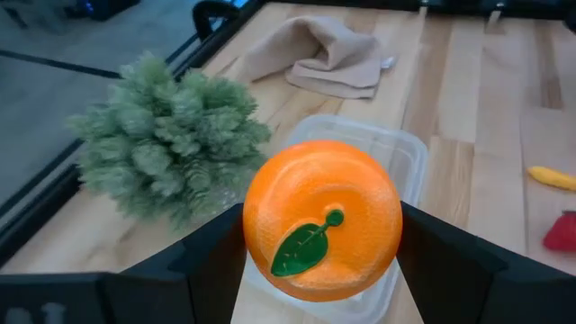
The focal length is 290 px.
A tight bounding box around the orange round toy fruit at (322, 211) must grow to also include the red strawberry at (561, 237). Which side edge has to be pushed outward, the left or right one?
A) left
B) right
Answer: B)
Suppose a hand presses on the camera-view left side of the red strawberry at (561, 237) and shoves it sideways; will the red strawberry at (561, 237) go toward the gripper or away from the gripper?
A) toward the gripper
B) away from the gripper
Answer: B)
